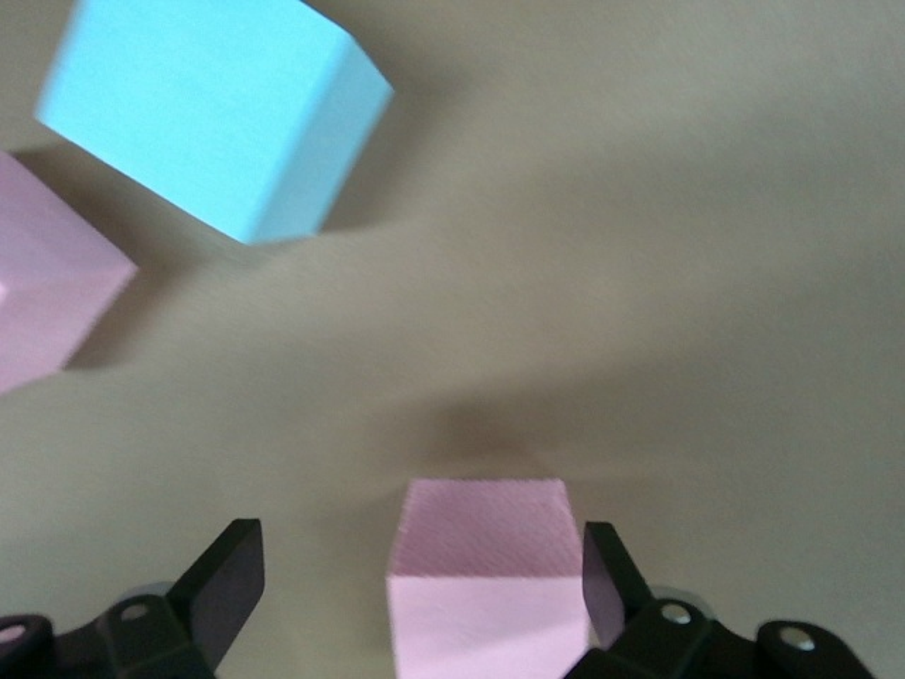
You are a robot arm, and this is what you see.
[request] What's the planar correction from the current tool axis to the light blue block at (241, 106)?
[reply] Left: 0.042 meters; up: 0.123 meters.
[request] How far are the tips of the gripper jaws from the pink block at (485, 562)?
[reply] ~0.020 meters.
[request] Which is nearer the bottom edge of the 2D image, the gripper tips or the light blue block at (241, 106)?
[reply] The gripper tips.
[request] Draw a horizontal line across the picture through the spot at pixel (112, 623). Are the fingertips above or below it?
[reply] Above.
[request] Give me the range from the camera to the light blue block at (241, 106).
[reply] ~0.133 meters.
